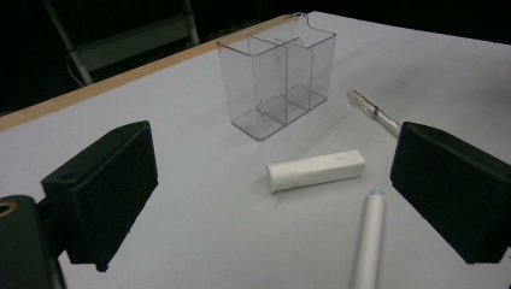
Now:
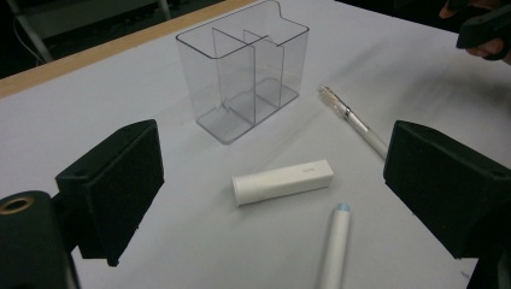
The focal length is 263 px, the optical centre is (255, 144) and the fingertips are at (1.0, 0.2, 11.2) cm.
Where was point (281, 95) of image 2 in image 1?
[310, 99]
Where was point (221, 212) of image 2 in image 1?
[256, 198]
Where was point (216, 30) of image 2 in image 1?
[252, 37]
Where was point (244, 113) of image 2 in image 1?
[276, 115]
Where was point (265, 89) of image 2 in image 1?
[295, 94]
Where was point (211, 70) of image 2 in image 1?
[248, 67]
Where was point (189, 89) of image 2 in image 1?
[226, 91]
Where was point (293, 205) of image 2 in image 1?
[326, 192]
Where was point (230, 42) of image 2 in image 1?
[265, 45]
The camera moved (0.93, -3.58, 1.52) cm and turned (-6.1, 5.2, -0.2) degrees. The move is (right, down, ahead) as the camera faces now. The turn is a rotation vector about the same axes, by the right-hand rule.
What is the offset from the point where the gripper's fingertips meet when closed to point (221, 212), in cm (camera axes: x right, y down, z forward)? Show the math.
Match in image 1: (256, 198)
Lens distortion: small
Corrected for the turn = (256, 198) rotated by (6.1, -5.2, 0.2) degrees = (232, 169)
Disparity in y = 169 − 212 = -43 px
Pixels from centre = 169 − 144 = 25 px
Depth = (focal length × move down − pixels from centre × move ahead) / disparity = (263 × (-3.58) − 25 × 1.52) / (-43) = (-941.54 − 38) / (-43) = -979.54 / (-43) = 22.8 cm
Right of the camera = (x − centre x) × depth / focal length = (221 − 255) × 22.8 / 263 = -2.9 cm
Down from the camera = (y − centre y) × depth / focal length = (212 − 144) × 22.8 / 263 = 5.9 cm
From the fingertips = (right, down, depth) − fingertips = (-2.9, 5.9, 22.8) − (1.0, 0.2, 11.2) = (-3.9, 5.7, 11.6) cm
Between the fingers? no
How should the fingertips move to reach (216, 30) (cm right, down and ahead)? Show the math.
Match in image 1: (252, 37)
Lens distortion: small
Corrected for the turn = (252, 37) rotated by (6.1, -5.2, 0.2) degrees = (228, 2)
Disparity in y = 2 − 30 = -28 px
Pixels from centre = 2 − 144 = -142 px
Depth = (focal length × move down − pixels from centre × move ahead) / disparity = (263 × (-3.58) − (-142) × 1.52) / (-28) = (-941.54 − (-215.84)) / (-28) = -725.7 / (-28) = 25.9 cm
Right of the camera = (x − centre x) × depth / focal length = (216 − 255) × 25.9 / 263 = -3.8 cm
Down from the camera = (y − centre y) × depth / focal length = (30 − 144) × 25.9 / 263 = -11.2 cm
From the fingertips = (right, down, depth) − fingertips = (-3.8, -11.2, 25.9) − (1.0, 0.2, 11.2) = (-4.8, -11.4, 14.7) cm
Between the fingers? no
